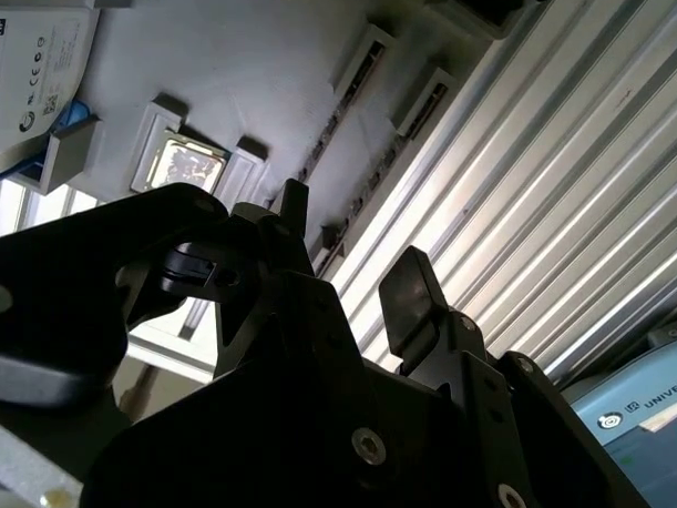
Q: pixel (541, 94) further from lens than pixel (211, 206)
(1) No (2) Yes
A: (2) Yes
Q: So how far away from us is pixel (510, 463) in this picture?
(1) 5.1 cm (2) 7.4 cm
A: (2) 7.4 cm
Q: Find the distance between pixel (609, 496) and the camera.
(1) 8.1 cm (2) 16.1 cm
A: (1) 8.1 cm
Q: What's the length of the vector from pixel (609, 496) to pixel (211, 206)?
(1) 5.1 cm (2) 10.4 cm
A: (2) 10.4 cm
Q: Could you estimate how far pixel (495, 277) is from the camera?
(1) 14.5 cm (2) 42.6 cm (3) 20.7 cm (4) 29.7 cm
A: (4) 29.7 cm
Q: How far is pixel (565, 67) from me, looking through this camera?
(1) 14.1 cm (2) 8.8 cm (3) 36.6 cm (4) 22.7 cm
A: (4) 22.7 cm
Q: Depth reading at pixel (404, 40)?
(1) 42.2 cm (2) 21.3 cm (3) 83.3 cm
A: (2) 21.3 cm
